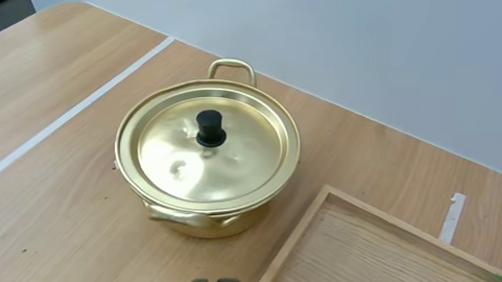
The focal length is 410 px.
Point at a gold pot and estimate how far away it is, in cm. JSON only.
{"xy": [208, 148], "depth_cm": 36.8}
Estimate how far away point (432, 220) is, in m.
0.426
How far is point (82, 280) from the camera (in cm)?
36.6
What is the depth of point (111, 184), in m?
0.435
